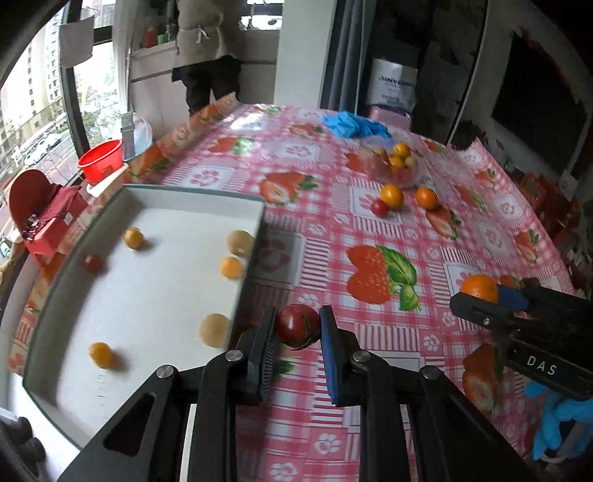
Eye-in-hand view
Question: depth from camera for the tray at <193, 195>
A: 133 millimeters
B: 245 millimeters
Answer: B

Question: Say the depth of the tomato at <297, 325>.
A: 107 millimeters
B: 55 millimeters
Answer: A

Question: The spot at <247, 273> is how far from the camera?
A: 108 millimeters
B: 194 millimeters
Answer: B

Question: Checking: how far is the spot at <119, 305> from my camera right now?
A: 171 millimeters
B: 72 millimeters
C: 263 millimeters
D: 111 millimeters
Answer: A

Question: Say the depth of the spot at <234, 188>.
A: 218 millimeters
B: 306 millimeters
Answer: B

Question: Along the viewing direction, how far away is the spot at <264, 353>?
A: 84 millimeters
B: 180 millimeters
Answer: A

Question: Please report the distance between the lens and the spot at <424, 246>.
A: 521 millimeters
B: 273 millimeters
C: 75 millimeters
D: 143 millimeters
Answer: B

